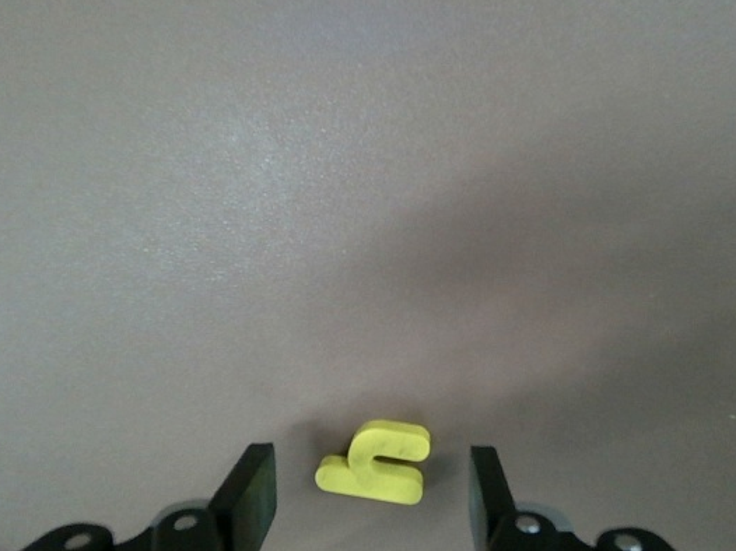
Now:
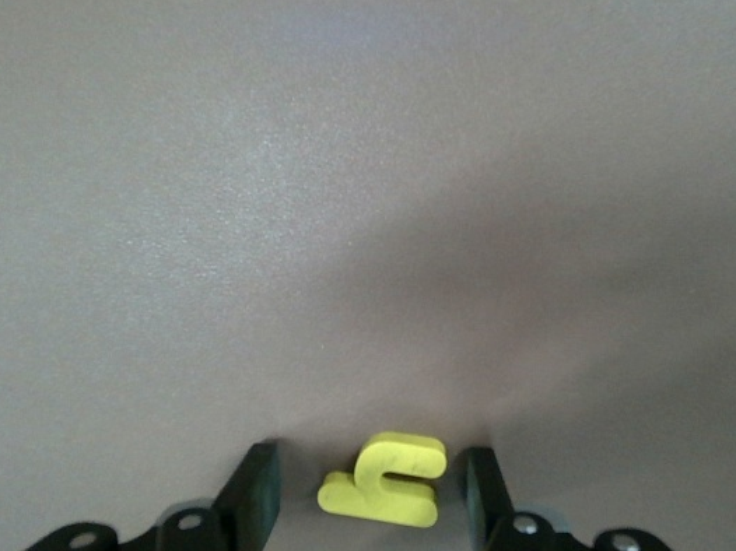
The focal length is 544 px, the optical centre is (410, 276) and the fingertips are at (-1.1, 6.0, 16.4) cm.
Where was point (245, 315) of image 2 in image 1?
[250, 315]
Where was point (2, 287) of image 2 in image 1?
[32, 289]
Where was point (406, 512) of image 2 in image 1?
[394, 491]
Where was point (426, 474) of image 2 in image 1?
[411, 458]
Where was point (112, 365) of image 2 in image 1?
[132, 360]
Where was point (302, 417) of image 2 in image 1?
[301, 407]
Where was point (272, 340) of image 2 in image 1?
[274, 338]
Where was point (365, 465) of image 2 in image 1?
[357, 450]
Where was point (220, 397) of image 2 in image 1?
[228, 388]
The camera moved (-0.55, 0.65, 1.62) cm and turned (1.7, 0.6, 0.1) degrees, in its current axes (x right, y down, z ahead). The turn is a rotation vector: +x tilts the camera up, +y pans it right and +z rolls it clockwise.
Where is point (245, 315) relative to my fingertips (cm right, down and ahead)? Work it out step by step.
Same point in image 1: (250, 315)
Lens distortion: small
With the camera's turn undone = (250, 315) rotated by (-1.7, -0.6, -0.1) degrees = (243, 332)
Disparity in y = 332 - 315 = 17 px
Pixels from centre = 332 - 276 = 56 px
Depth = (focal length * move down - pixels from centre * move ahead) / disparity = (544 * 0.65 - 56 * 1.62) / 17 = (353.6 - 90.72) / 17 = 262.88 / 17 = 15.5 cm
Right of the camera = (x - centre x) * depth / focal length = (245 - 410) * 15.5 / 544 = -4.7 cm
Down from the camera = (y - centre y) * depth / focal length = (315 - 276) * 15.5 / 544 = 1.1 cm
Offset = (right, down, depth) - fingertips = (-4.7, 1.1, 15.5) - (-1.1, 6.0, 16.4) = (-3.6, -4.9, -0.9) cm
Would the fingertips close on that exact spot? no
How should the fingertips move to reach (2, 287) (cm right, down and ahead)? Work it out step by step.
Same point in image 1: (32, 289)
Lens distortion: small
With the camera's turn undone = (32, 289) rotated by (-1.7, -0.6, -0.1) degrees = (23, 306)
Disparity in x = 23 - 2 = 21 px
Pixels from centre = 23 - 410 = -387 px
Depth = (focal length * move right - pixels from centre * move ahead) / disparity = (544 * (-0.55) - (-387) * 1.62) / 21 = (-299.2 - (-626.94)) / 21 = 327.74 / 21 = 15.6 cm
Right of the camera ≈ -11.9 cm
Down from the camera ≈ 0.3 cm
Offset = (right, down, depth) - fingertips = (-11.9, 0.3, 15.6) - (-1.1, 6.0, 16.4) = (-10.8, -5.7, -0.8) cm
Would the fingertips close on that exact spot? no
